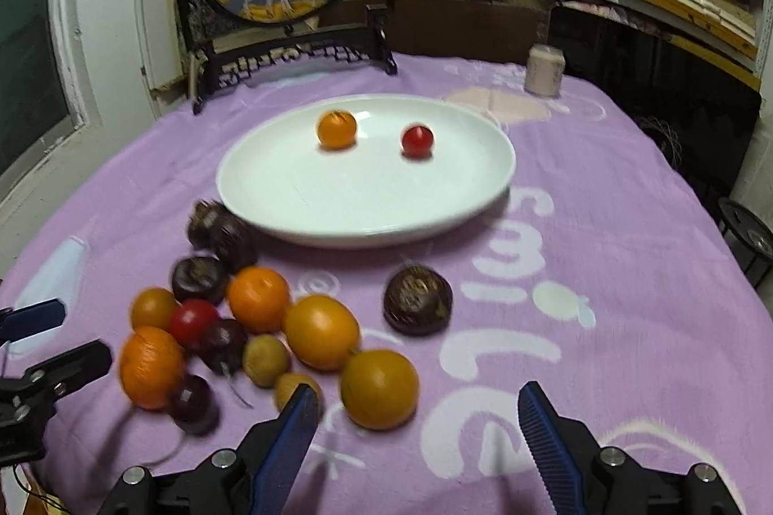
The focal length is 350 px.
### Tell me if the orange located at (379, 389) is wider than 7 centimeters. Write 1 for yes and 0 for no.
0

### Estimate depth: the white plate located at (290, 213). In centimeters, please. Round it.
Close to 25 centimeters.

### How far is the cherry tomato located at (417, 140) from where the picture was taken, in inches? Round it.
I'd estimate 11 inches.

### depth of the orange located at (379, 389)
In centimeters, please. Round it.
It's roughly 14 centimeters from the lens.

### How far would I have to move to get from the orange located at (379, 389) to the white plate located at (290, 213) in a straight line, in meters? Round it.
Roughly 0.17 meters in a straight line.

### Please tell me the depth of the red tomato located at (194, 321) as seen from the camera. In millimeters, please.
Estimated at 166 millimeters.

